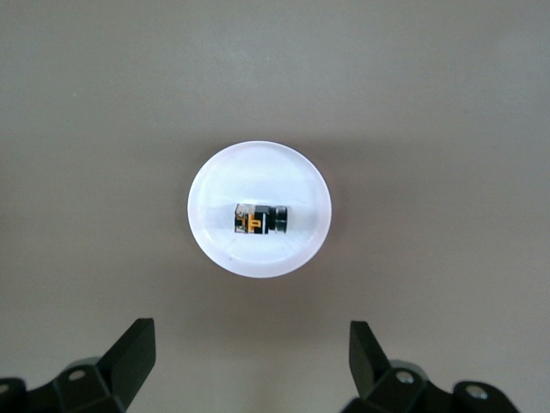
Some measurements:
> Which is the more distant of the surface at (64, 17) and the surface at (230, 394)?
The surface at (230, 394) is deeper.
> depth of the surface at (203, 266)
The camera is 18.5 in from the surface at (203, 266).
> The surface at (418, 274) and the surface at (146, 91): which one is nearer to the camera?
The surface at (146, 91) is closest.
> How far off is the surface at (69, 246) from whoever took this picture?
It's 18.2 in away.
